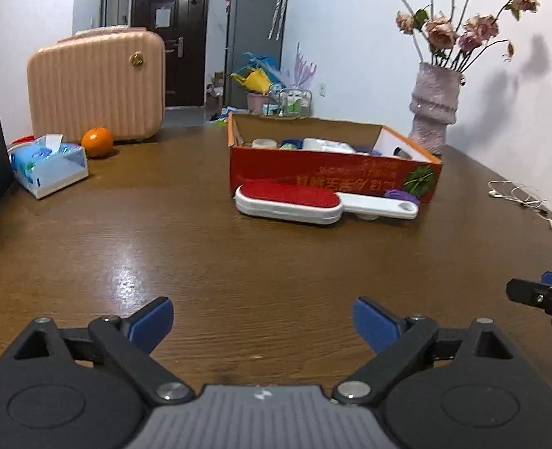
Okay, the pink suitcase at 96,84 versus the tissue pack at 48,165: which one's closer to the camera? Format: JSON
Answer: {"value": "tissue pack"}
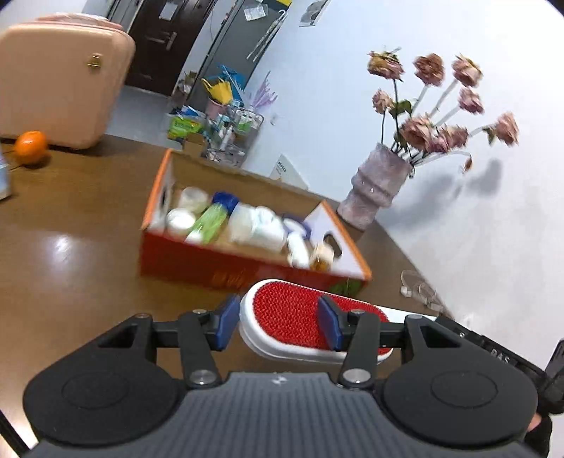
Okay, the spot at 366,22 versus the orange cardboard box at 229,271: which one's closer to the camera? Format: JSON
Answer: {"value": "orange cardboard box at 229,271"}
